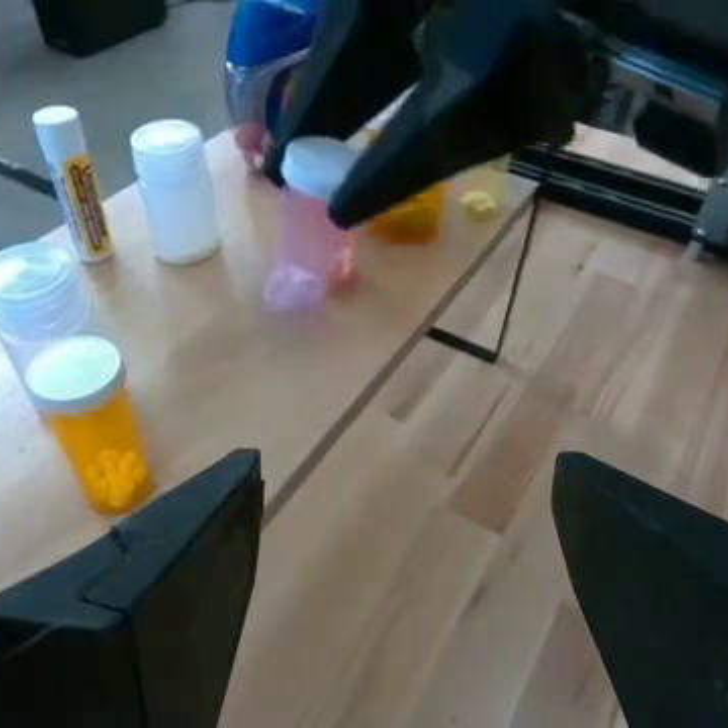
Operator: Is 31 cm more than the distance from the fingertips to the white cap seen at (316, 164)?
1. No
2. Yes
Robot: 2
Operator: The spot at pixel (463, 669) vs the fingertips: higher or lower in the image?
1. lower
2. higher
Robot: 1
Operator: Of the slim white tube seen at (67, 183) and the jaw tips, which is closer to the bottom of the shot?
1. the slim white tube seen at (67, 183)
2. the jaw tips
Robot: 2
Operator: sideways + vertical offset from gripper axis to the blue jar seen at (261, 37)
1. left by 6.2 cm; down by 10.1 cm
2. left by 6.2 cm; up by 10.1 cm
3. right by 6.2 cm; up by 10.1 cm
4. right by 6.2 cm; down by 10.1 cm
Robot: 2
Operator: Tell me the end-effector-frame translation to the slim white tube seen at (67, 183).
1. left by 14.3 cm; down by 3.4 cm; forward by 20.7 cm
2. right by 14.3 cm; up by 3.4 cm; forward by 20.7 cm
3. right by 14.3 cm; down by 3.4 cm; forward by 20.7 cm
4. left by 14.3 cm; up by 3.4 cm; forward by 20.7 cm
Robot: 4
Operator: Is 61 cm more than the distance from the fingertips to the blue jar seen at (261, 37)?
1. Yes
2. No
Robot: 1
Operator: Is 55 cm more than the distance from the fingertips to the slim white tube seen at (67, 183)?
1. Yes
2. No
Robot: 1
